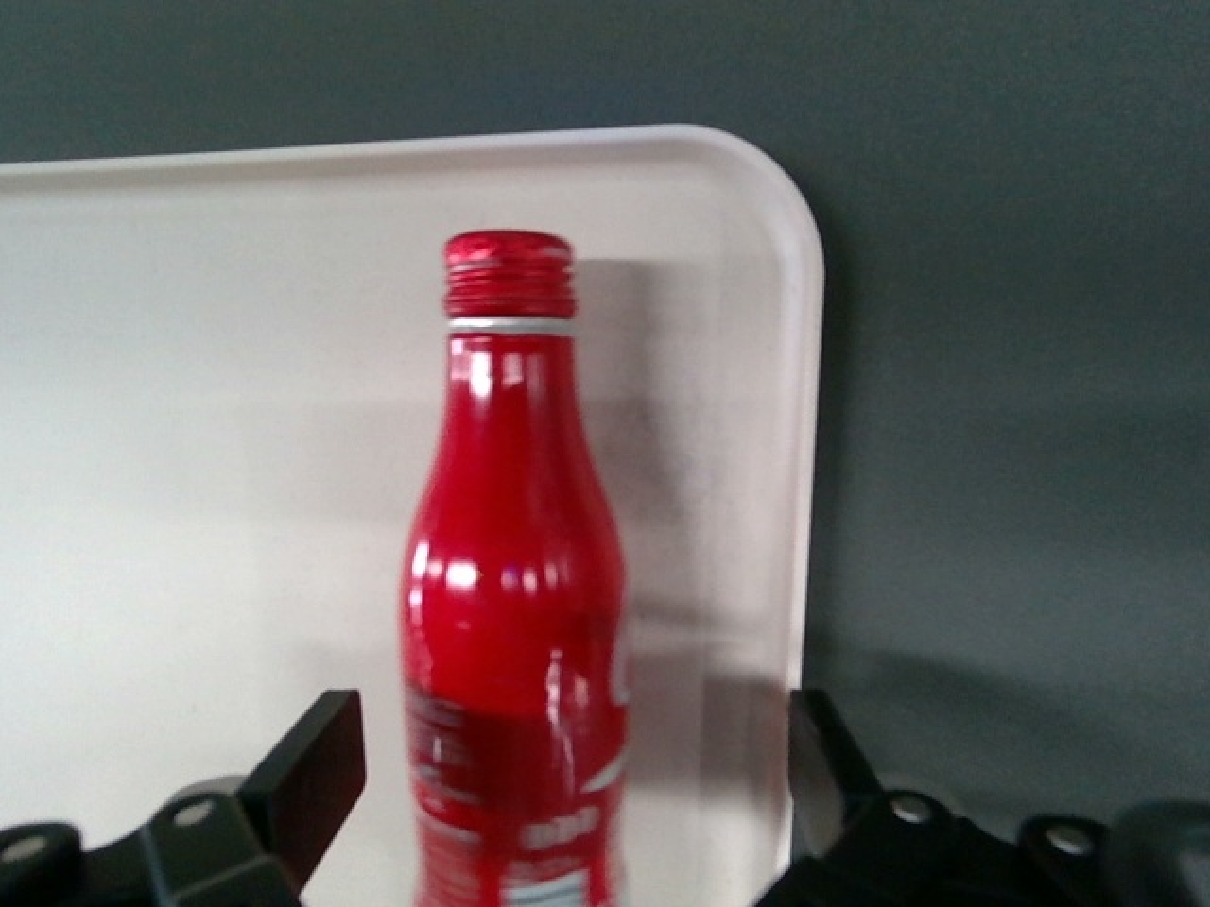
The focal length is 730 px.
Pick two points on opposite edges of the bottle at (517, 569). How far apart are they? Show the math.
Physical size ≈ 5.0 cm
Endpoints: (405, 574), (622, 565)
Apparent size = √((622 - 405)² + (574 - 565)²) = 217 px
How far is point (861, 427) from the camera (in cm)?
17.6
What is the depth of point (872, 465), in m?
0.177
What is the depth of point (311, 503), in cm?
21.5
